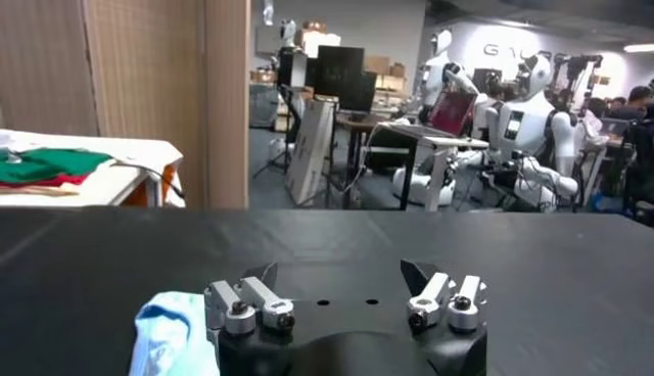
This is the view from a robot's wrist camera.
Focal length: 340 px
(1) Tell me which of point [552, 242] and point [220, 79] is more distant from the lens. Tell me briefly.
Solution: The more distant is point [220, 79].
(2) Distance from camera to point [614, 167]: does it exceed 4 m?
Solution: no
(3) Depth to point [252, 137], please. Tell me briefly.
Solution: Estimated at 5.20 m.
